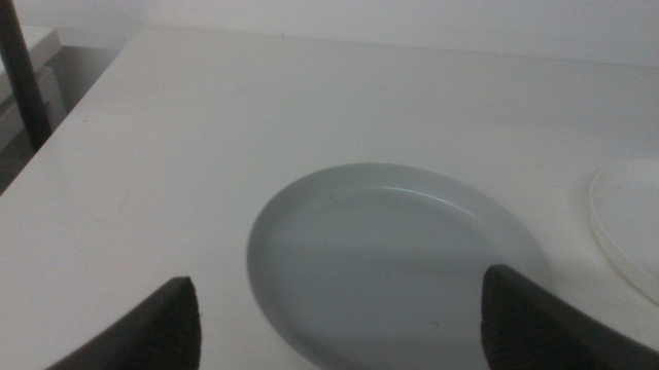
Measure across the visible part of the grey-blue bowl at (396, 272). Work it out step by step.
Real size ~ 18.2 cm
Opposite edges: (247, 266), (550, 266)
Size in pixels = 550 - 247 = 303 px
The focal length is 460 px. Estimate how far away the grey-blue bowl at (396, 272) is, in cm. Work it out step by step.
Depth = focal length * real size / size in pixels = 460 * 18.2 / 303 = 27.6 cm
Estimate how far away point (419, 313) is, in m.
0.266
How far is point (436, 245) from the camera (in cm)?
31.3
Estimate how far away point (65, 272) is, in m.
0.273
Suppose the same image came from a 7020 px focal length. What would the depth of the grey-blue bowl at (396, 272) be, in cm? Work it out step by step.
Depth = focal length * real size / size in pixels = 7020 * 18.2 / 303 = 421.7 cm
